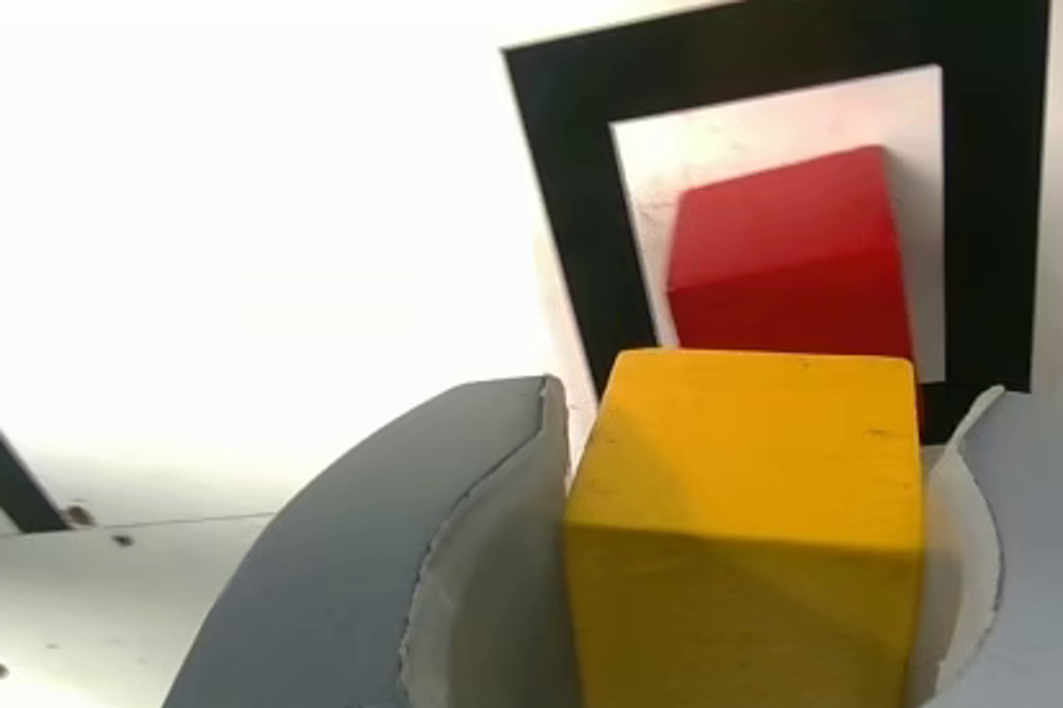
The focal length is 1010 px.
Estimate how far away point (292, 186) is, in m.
0.217
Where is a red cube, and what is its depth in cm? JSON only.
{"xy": [783, 253], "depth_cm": 17.3}
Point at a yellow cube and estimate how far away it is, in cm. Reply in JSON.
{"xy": [742, 523], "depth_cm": 10.3}
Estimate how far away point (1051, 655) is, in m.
0.068
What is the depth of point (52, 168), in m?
0.223
